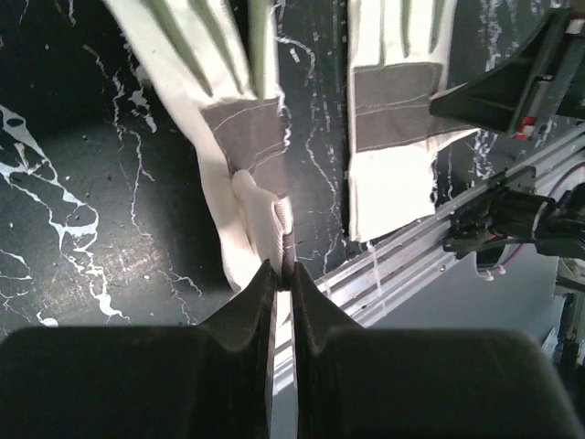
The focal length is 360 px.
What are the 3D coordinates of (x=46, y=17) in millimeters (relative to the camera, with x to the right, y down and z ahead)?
(-126, -108, 187)

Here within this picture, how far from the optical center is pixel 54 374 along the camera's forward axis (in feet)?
0.104

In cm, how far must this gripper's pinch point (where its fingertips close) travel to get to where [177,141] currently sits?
13.8

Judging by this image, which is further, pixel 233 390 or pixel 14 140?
pixel 14 140

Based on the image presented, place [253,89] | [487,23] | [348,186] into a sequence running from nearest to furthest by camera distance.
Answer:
[253,89] < [348,186] < [487,23]

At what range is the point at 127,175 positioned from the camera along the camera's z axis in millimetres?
229

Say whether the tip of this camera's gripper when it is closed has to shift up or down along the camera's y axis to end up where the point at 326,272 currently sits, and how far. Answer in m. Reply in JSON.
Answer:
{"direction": "down", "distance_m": 0.030}

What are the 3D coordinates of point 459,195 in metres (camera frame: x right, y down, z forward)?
(0.220, -0.035, 0.451)

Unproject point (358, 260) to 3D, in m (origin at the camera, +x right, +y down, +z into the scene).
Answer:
(0.077, 0.039, 0.376)

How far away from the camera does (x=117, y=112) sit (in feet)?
0.711

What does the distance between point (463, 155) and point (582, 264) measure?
1.473ft

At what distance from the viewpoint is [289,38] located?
266 millimetres

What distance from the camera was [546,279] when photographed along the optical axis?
2.234 feet

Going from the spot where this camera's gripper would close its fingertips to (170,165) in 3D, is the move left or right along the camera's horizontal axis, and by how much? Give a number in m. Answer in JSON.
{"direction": "left", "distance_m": 0.077}

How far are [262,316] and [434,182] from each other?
0.379 metres

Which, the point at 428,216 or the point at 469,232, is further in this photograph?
the point at 469,232

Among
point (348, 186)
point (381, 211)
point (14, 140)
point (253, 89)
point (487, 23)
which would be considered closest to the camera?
point (14, 140)

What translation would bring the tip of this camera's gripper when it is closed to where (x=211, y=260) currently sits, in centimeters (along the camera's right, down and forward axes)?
(-5.7, 1.0, 13.0)

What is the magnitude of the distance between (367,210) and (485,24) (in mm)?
252

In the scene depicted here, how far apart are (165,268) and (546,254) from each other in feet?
1.451

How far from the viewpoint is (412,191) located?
0.388 meters

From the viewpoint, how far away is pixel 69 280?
0.743ft

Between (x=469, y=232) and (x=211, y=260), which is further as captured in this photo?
(x=469, y=232)

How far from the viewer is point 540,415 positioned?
0.029 m

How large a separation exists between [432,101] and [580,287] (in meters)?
0.610

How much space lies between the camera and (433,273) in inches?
18.15

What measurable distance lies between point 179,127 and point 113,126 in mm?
39
